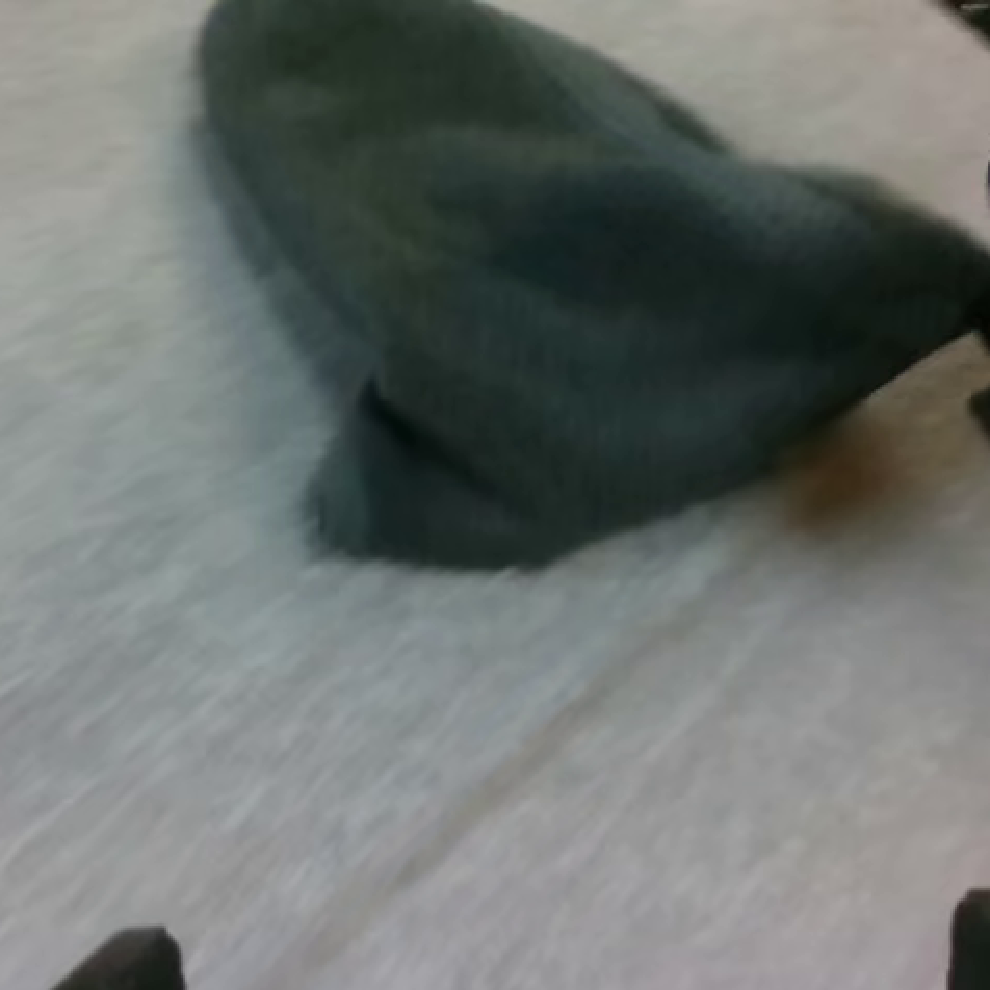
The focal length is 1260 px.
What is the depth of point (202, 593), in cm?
34.8
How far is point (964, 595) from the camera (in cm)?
40.0
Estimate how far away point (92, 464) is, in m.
0.357
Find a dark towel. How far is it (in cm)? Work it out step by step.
Pixel: (608, 313)
Edge pixels: (313, 282), (986, 282)
Size in pixels = 986 − 313 = 673 px
Actual size ≈ 19.1 cm
Distance = focal length × actual size / size in pixels = 1260 × 19.1 / 673 = 35.8 cm
